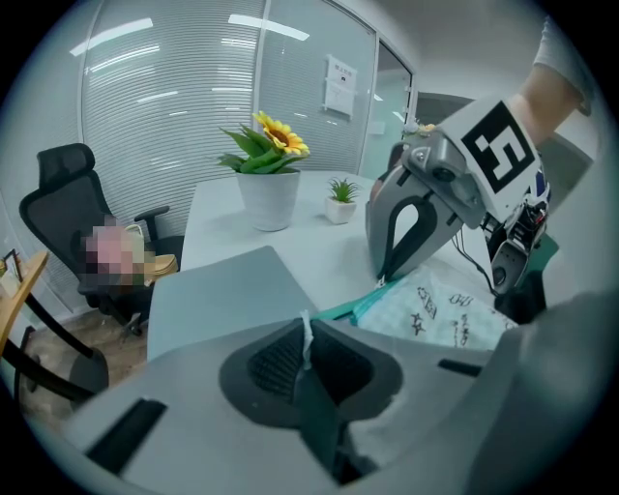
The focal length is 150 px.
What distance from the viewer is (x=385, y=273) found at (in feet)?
0.49

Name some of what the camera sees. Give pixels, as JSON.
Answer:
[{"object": "black office chair", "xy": [69, 207]}]

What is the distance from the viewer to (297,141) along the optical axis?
200 millimetres

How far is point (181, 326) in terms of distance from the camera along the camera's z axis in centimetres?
8.7

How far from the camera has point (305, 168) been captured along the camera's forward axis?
1.10m

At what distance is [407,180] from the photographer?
0.11m

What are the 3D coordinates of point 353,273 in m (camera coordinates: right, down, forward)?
(0.056, 0.033, 0.178)

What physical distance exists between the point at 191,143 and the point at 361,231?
1011 millimetres

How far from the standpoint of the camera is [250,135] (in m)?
0.15

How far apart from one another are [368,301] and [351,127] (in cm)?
155.0

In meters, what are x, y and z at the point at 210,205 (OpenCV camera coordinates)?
(-0.261, -0.110, 0.338)

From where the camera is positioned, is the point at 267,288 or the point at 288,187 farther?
the point at 288,187

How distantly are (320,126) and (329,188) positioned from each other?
82.8 centimetres

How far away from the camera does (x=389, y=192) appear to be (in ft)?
0.38

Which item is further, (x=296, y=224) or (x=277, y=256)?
(x=296, y=224)

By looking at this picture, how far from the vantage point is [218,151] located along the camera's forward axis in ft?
2.33

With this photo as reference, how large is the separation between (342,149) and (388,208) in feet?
4.57

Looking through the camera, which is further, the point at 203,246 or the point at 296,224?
the point at 296,224
